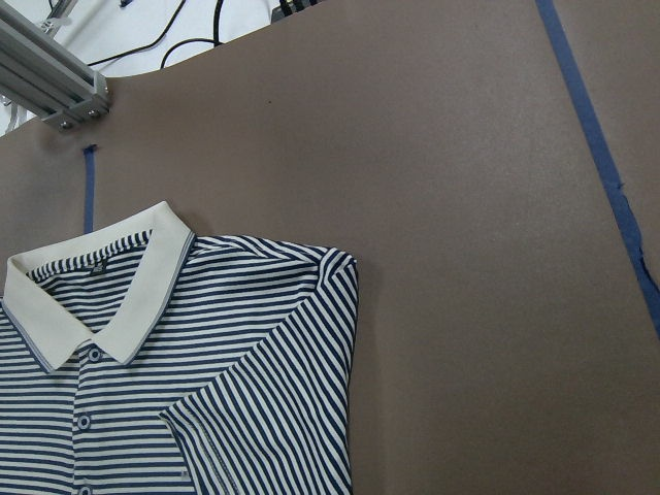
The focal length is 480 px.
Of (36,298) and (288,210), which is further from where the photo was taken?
(36,298)

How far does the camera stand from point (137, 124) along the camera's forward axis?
434mm

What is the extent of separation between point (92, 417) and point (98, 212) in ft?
0.567

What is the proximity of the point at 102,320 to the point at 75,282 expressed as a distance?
45 millimetres

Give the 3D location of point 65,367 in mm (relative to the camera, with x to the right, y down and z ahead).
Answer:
(-215, 99, 386)

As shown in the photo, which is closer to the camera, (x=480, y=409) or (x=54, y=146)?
(x=480, y=409)

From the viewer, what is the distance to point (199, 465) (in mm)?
323

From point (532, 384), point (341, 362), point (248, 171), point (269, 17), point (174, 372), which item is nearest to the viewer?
point (532, 384)

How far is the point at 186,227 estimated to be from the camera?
37.1 cm

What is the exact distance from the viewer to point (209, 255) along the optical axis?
35.5 cm

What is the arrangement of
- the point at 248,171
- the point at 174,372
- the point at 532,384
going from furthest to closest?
the point at 248,171
the point at 174,372
the point at 532,384

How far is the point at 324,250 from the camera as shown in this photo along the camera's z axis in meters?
0.327

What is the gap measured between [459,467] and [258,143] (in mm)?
271

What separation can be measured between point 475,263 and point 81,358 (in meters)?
0.308

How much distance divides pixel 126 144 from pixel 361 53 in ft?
0.739

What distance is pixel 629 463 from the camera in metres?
0.246

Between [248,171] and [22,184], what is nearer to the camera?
[248,171]

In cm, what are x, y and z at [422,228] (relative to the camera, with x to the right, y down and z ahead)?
(6.1, -1.2, 31.9)

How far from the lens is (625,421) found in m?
0.251

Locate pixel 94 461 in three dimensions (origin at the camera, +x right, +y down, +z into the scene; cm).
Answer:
(-17.4, 15.8, 34.9)

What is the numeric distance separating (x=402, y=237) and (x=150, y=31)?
1.631 feet

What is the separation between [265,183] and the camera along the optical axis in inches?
14.66

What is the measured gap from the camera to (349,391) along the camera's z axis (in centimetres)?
30.5
